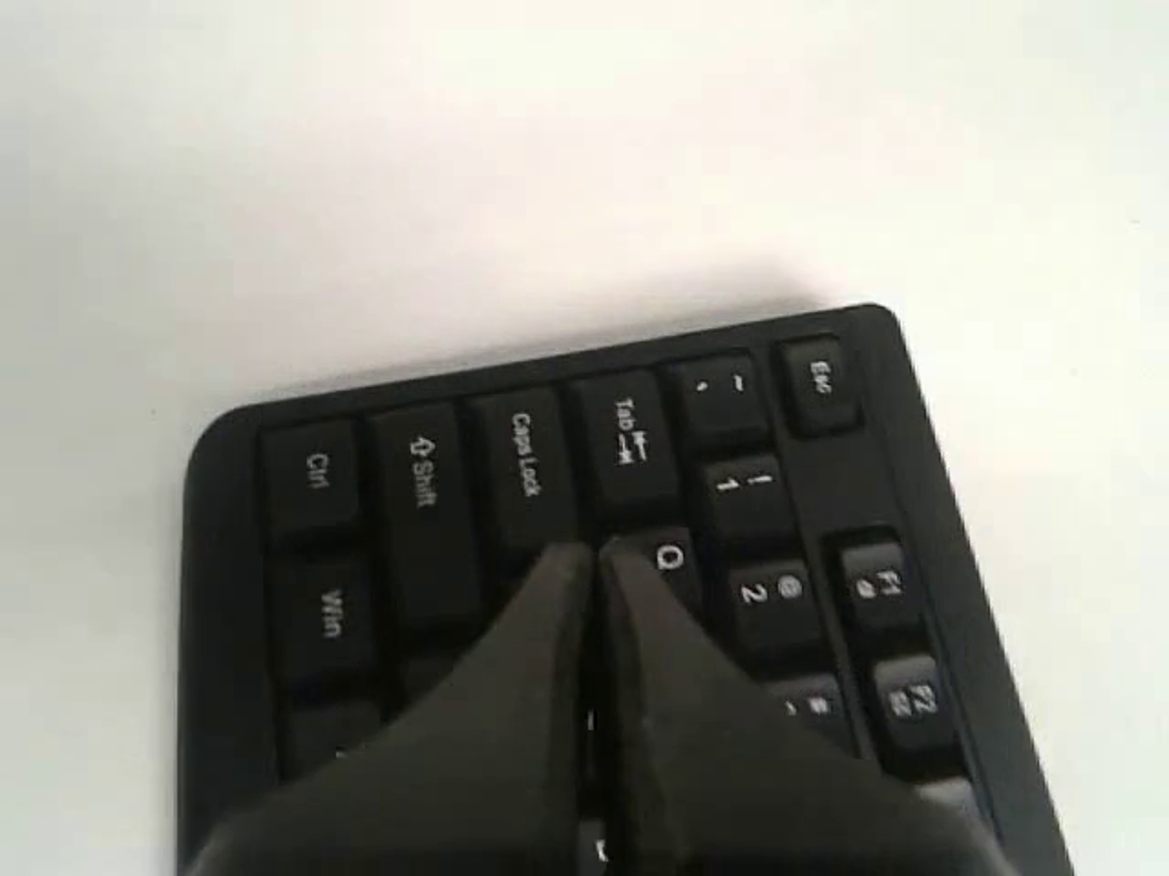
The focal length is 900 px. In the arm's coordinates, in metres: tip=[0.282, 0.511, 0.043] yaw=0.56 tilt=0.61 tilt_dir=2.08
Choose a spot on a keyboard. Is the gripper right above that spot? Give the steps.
Keyboard: at (422, 473)
Going straight down, the gripper lands at: (573, 648)
Gap right in the image ≈ -0.029 m
Gap up in the image ≈ 0.031 m
Image right, in the arm's axes = (cos(yaw), sin(yaw)) = (cos(0.56), sin(0.56)) = (0.847, 0.531)
Image up, in the arm's axes = (-sin(yaw), cos(yaw)) = (-0.531, 0.847)
Move = gap right · image right + gap up · image up = -0.029 · (0.847, 0.531) + 0.031 · (-0.531, 0.847) = (-0.041, 0.011) m
Target = tip + move = (0.282, 0.511) + (-0.041, 0.011) = (0.241, 0.522) m
Length of the move = √((-0.041)² + 0.011²) = 0.042 m
Lined up (within 0.02 m)? 0.042 ≥ 0.02, so no
